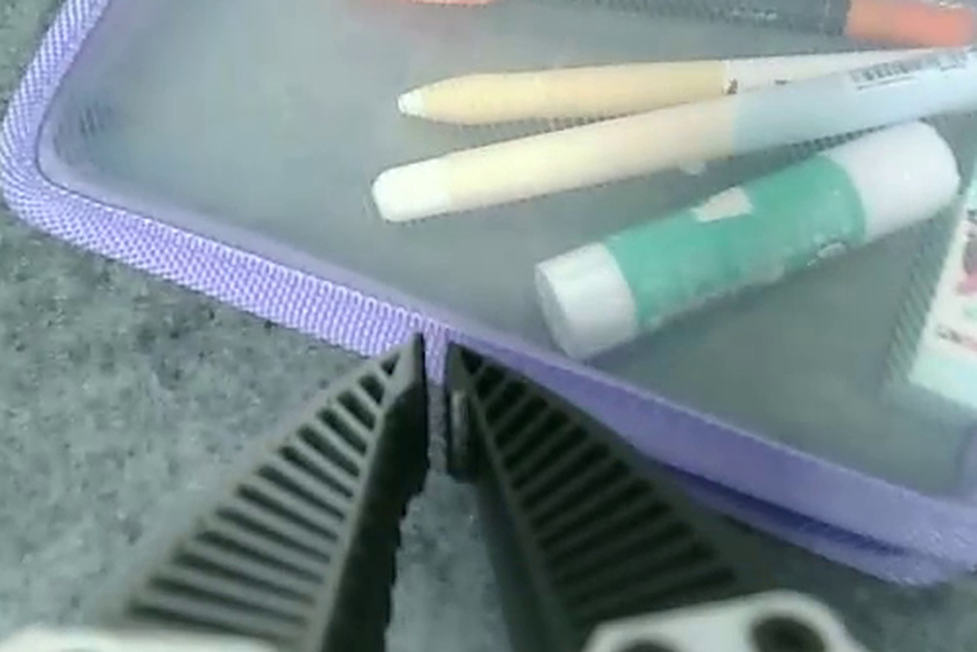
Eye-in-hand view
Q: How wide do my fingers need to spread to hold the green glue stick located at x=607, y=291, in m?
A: 0.019 m.
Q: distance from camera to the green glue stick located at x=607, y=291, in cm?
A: 16.0 cm.
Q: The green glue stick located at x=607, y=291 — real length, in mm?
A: 84 mm.
